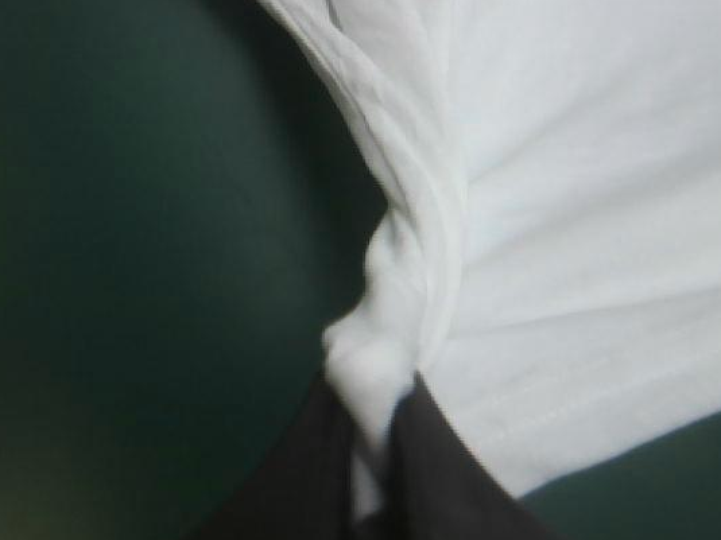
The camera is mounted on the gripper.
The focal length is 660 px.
Between point (500, 531) and point (410, 381), the greater distance from the camera belongs to point (410, 381).
Depth-wise, point (390, 523) exceeds point (302, 489) by 0.8 in.
The z-distance from the camera to point (267, 505) is 3.0 in.
The 3D distance between point (326, 481) and point (500, 531) comes to 0.9 in.
The image puts point (326, 481) at a depth of 3.2 in.
Point (311, 529) has a depth from the camera of 2.8 in.
In the real scene, point (311, 529) and point (390, 523) are separated by 1.3 in, point to point.
